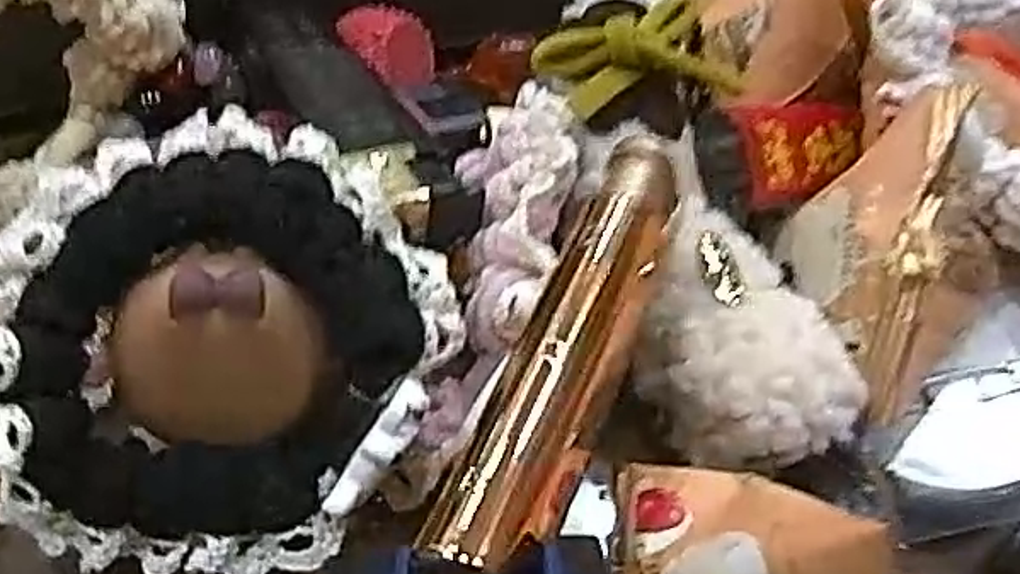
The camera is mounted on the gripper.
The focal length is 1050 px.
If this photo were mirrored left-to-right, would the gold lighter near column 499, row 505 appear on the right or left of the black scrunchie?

left

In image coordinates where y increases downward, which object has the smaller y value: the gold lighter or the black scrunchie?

the black scrunchie

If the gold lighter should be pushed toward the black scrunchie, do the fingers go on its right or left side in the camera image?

right

